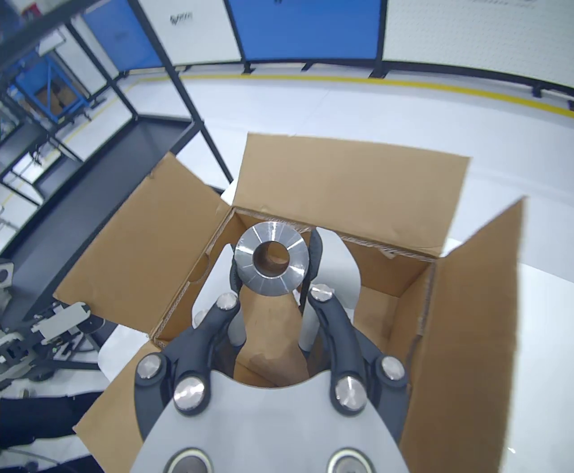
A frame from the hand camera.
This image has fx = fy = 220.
Which is at less depth: the surface at x=268, y=118 or the surface at x=320, y=195?
Answer: The surface at x=320, y=195 is closest.
How far do you reckon the surface at x=128, y=125 is from the surface at x=320, y=195, in inches?
Answer: My estimate is 31.6 inches.
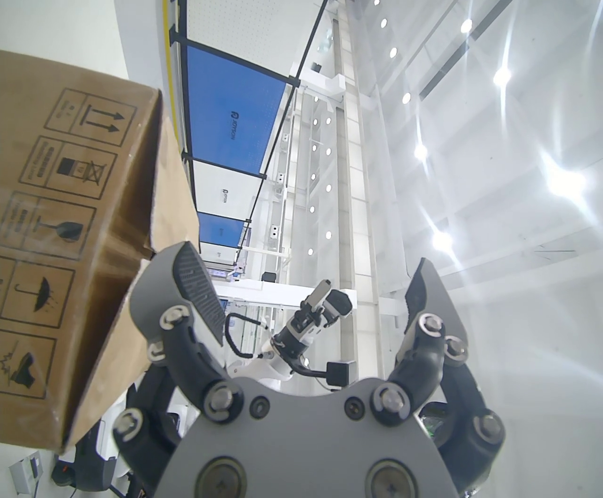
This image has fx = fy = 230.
Which is at less depth: the surface at x=356, y=109 or the surface at x=499, y=78?
Answer: The surface at x=499, y=78 is closest.
How far do you reckon the surface at x=254, y=442 is from the surface at x=341, y=153, in inches?
Answer: My estimate is 288.2 inches.
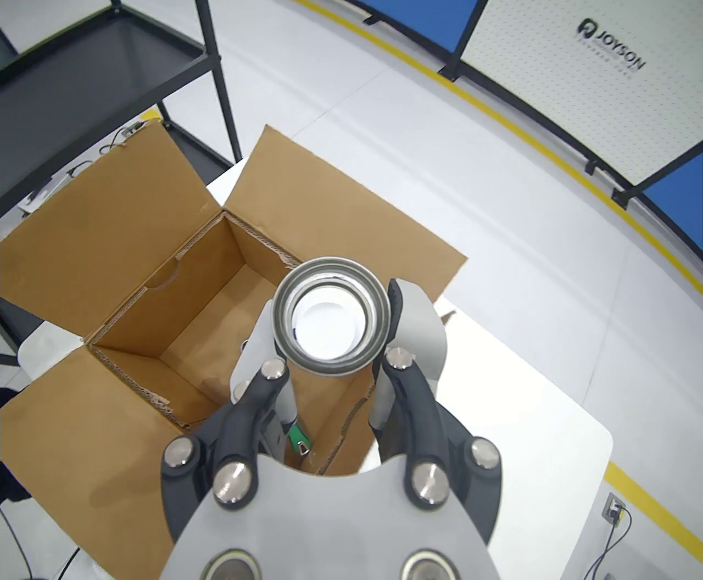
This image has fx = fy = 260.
Which is at less depth: the surface at x=494, y=199 or the surface at x=603, y=505?
Answer: The surface at x=603, y=505 is closest.
How far do you reckon the surface at x=523, y=285 is from the surface at x=603, y=505, in inches?
Answer: My estimate is 39.8 inches.
